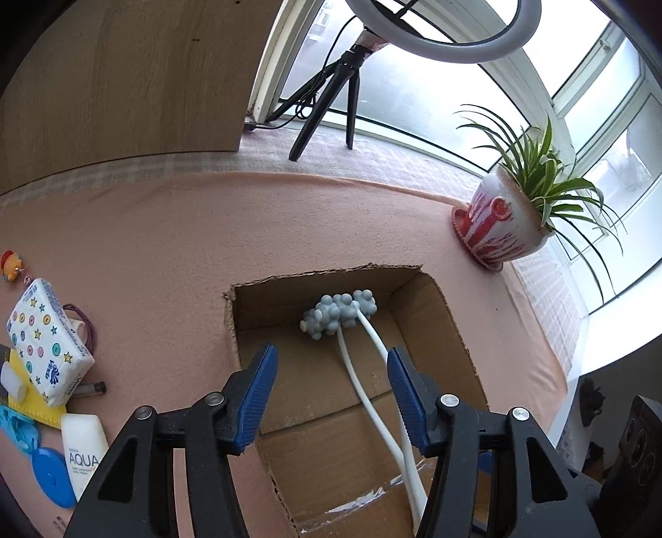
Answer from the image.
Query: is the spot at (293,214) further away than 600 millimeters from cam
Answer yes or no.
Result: no
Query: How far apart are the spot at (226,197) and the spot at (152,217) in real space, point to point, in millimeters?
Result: approximately 84 millimeters
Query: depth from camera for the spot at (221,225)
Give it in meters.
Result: approximately 0.228 meters
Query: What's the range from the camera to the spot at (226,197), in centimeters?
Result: approximately 24.7 centimeters
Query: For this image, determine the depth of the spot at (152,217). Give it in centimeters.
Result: approximately 19.8 centimeters
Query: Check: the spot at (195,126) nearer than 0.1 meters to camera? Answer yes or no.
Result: no
